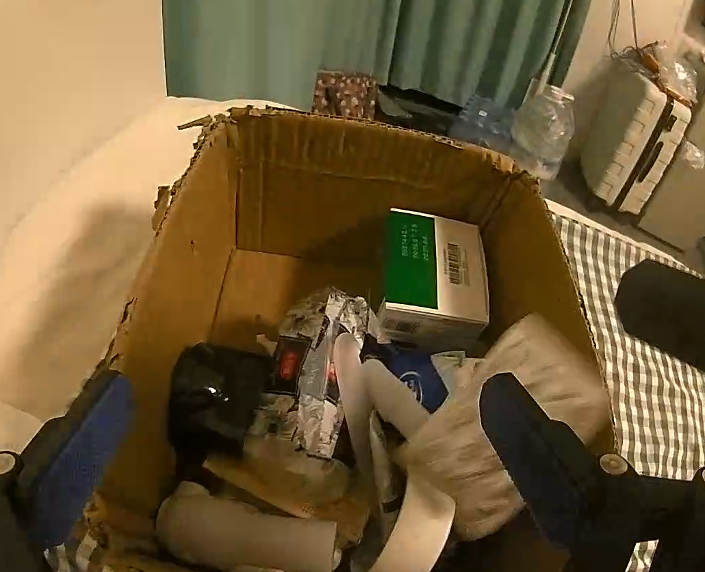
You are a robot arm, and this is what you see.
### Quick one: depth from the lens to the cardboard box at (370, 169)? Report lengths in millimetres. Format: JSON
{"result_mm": 284}

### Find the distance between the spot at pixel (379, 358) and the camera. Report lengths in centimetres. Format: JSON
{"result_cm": 25.5}

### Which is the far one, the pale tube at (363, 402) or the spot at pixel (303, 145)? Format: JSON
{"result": "spot at pixel (303, 145)"}

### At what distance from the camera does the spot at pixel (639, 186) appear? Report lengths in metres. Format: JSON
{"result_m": 1.455}

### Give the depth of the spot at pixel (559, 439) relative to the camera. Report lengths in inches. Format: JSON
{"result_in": 3.1}

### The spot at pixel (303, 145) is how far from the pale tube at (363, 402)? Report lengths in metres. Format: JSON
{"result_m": 0.167}

